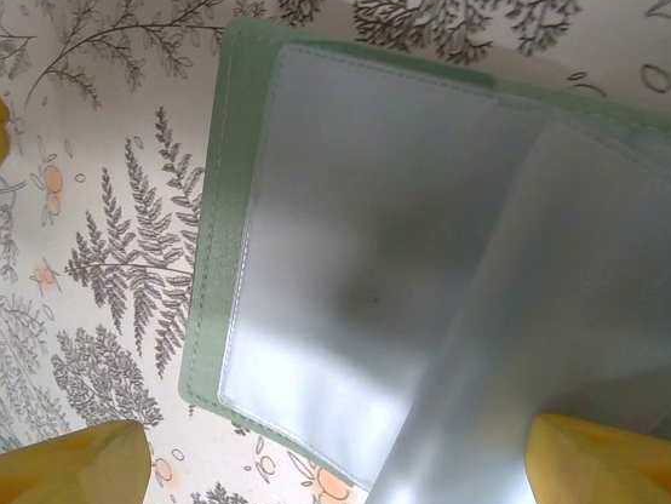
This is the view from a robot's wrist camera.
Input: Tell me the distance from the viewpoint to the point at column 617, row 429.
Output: around 8.1 centimetres
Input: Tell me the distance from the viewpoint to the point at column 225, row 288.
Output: around 12.7 centimetres
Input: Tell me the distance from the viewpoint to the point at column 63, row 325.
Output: around 20.2 centimetres
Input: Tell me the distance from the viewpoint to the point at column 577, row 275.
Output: around 8.0 centimetres
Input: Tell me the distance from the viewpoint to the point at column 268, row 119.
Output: around 10.6 centimetres
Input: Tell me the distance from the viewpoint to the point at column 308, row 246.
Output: around 10.9 centimetres
